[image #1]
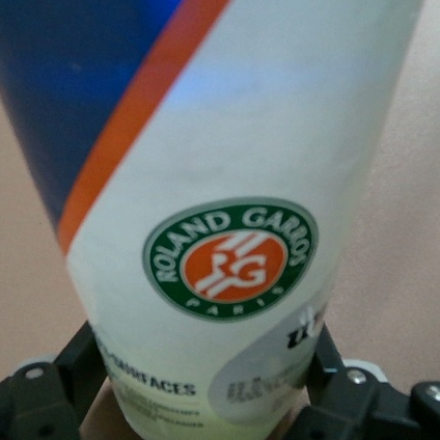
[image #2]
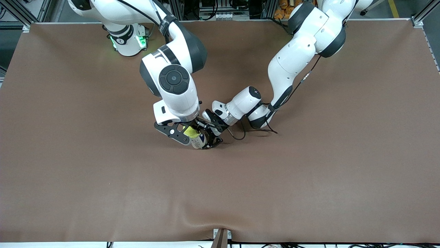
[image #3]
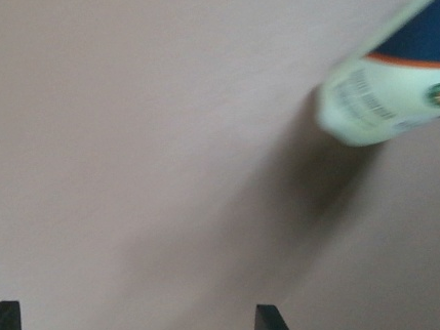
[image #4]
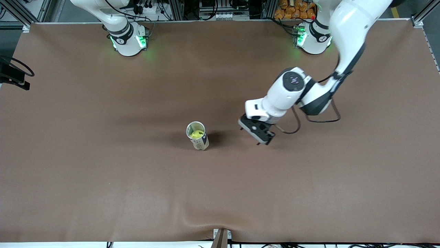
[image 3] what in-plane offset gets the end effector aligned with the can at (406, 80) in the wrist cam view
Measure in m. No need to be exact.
right 0.16 m, then up 0.11 m
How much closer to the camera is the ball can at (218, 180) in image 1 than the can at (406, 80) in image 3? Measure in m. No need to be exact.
0.18 m
